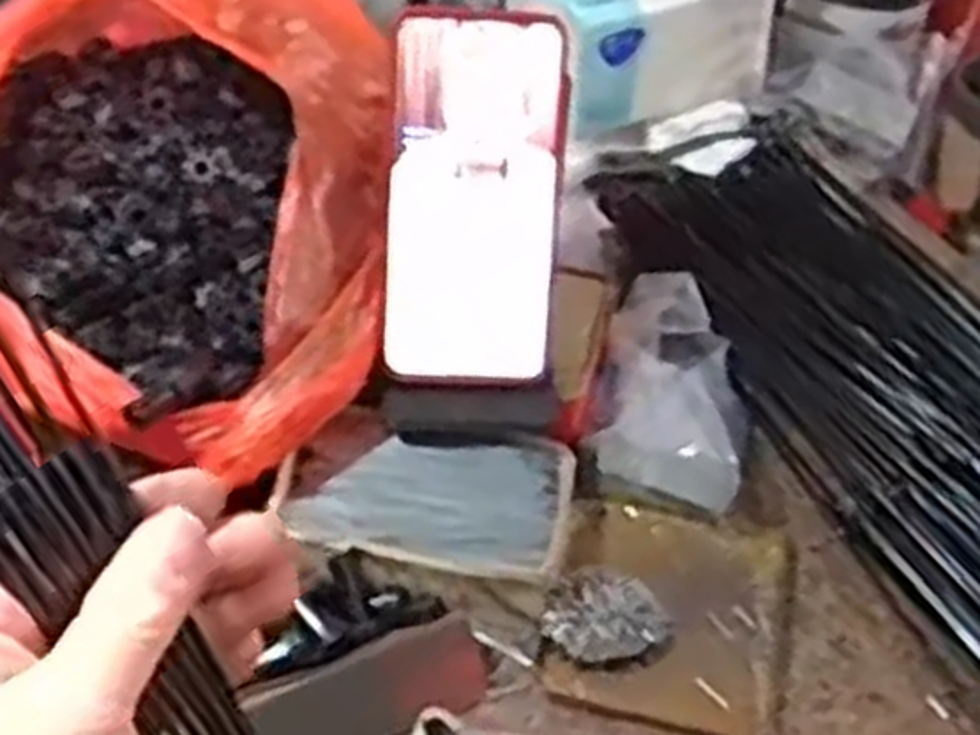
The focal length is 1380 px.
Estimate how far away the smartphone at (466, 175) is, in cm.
61.9
